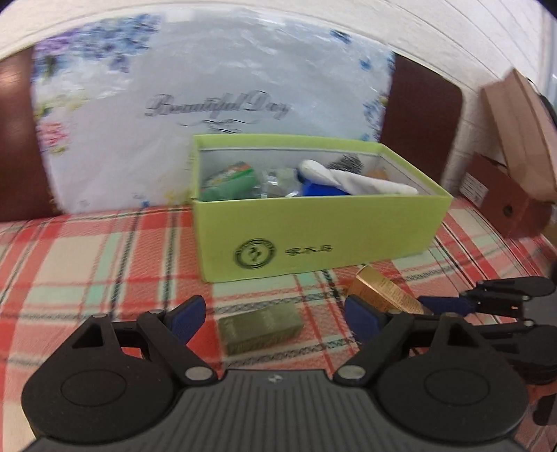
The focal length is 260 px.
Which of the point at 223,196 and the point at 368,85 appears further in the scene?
the point at 368,85

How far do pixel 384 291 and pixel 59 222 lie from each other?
0.397 meters

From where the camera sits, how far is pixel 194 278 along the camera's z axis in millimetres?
231

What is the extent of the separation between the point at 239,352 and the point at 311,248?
4.38 inches

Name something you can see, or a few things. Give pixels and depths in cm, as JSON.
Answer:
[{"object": "green packet", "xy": [230, 181], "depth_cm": 26.4}, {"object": "white cloth", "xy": [355, 177], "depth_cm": 26.0}, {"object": "plaid cloth", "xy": [87, 264], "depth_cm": 22.0}, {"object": "olive box", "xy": [259, 325], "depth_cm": 18.0}]

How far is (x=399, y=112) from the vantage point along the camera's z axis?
344mm

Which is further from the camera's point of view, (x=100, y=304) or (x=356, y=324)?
(x=100, y=304)

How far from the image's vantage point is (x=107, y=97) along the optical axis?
22.1 cm

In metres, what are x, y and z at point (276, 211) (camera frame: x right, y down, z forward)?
(0.002, -0.018, 0.196)

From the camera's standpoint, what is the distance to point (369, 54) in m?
0.275

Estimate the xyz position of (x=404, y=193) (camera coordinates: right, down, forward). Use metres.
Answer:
(0.136, -0.044, 0.244)

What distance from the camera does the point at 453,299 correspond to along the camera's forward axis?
18.3 centimetres

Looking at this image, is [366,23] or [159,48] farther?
[366,23]

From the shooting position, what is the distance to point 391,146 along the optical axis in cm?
38.0

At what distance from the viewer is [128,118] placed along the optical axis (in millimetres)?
248

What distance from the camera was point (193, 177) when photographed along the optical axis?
0.202 meters

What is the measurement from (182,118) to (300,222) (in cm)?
19.4

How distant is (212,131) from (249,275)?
0.601 ft
